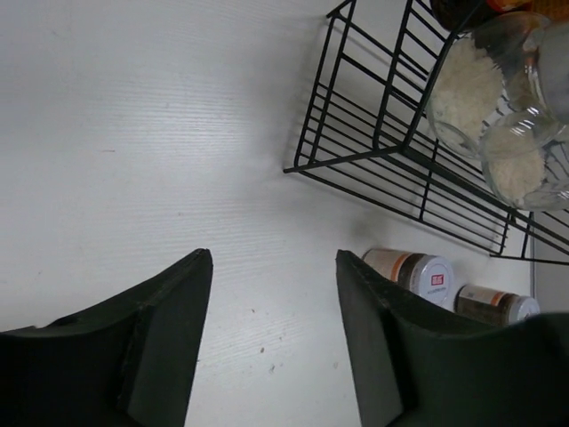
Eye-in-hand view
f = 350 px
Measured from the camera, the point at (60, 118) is 282 millimetres away.
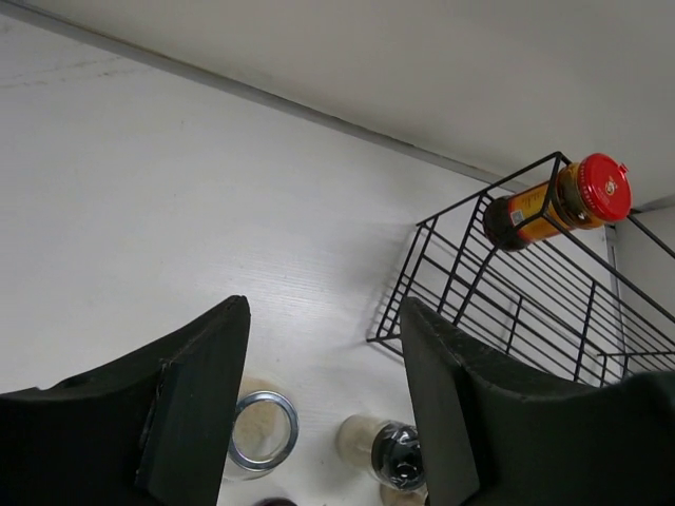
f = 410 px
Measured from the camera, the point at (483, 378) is 73 millimetres away.
